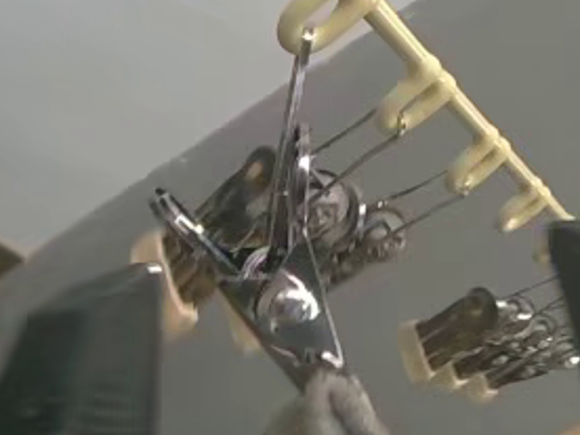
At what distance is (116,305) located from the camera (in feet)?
0.31

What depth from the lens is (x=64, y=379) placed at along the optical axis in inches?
3.11

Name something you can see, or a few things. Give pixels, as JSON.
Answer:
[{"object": "small metal clip", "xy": [293, 288]}]

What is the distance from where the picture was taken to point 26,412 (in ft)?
0.25

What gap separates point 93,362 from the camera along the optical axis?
83 millimetres

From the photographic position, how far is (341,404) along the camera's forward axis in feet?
0.36

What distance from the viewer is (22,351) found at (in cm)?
8.5

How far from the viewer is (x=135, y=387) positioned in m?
0.09

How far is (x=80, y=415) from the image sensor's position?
0.08m
